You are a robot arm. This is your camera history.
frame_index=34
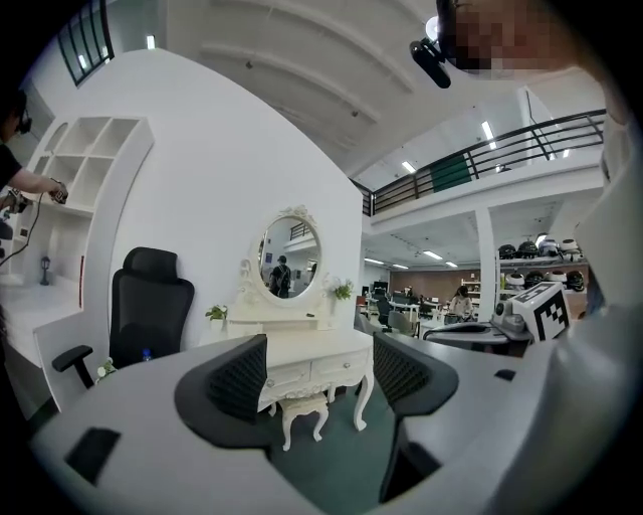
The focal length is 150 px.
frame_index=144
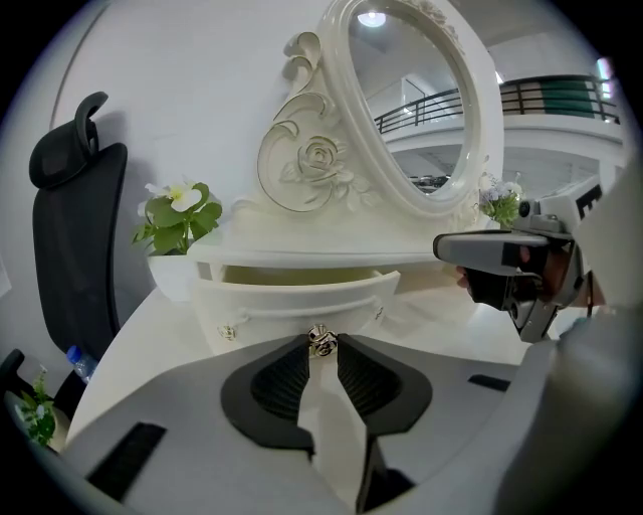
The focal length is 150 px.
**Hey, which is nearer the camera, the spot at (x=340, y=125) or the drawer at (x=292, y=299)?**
the drawer at (x=292, y=299)

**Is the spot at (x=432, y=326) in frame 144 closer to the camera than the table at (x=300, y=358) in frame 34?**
yep

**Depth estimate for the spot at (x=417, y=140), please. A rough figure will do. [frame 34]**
around 10 ft

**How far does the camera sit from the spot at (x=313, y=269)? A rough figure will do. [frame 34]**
around 4 ft

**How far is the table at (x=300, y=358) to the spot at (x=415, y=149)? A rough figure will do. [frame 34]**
around 17 ft

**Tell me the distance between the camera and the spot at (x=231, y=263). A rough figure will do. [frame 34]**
around 3 ft

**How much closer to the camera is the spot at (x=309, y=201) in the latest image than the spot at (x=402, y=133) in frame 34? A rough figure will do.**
9 ft

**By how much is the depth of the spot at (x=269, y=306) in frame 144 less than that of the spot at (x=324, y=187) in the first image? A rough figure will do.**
4 ft

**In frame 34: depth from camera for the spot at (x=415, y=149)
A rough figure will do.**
around 11 ft

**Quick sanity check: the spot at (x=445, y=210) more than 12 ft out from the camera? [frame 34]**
nope

